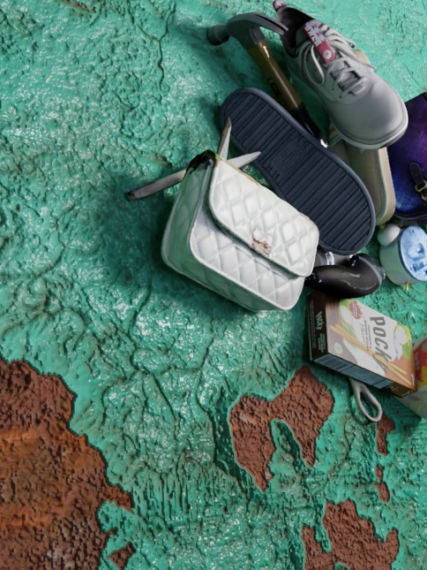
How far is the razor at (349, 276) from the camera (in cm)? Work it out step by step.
Edges: (305, 285), (377, 264)
True size parallel to the image plane: about 9.8 cm
Apparent size = sqrt((377 - 305)^2 + (285 - 264)^2) = 75 px
Focal length: about 810 px
Distance = focal length * true size / apparent size = 810 * 9.8 / 75 = 105.8 cm
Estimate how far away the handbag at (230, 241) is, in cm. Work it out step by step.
Edges: (175, 197), (312, 270)
True size parallel to the image plane: about 18.3 cm
Apparent size = sqrt((312 - 175)^2 + (270 - 197)^2) = 155 px
Distance = focal length * true size / apparent size = 810 * 18.3 / 155 = 95.6 cm
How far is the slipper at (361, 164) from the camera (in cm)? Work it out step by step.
Edges: (330, 123), (388, 221)
True size parallel to the image plane: about 16.6 cm
Apparent size = sqrt((388 - 330)^2 + (221 - 123)^2) = 114 px
Distance = focal length * true size / apparent size = 810 * 16.6 / 114 = 117.9 cm
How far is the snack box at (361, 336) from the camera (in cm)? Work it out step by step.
Edges: (306, 319), (414, 364)
True size parallel to the image plane: about 16.0 cm
Apparent size = sqrt((414 - 306)^2 + (364 - 319)^2) = 117 px
Distance = focal length * true size / apparent size = 810 * 16.0 / 117 = 110.8 cm
